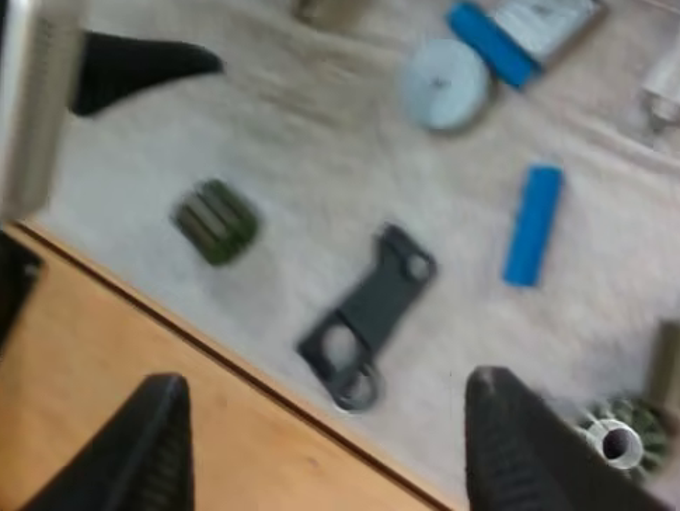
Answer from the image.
**Width of the smooth blue cylinder near (544,184) please.**
About 1.7 cm, judging by the image.

**How long is the smooth blue cylinder near (544,184) in reality?**
Around 6.4 cm long.

**Camera distance of the smooth blue cylinder near (544,184)?**
Estimated at 44.5 cm.

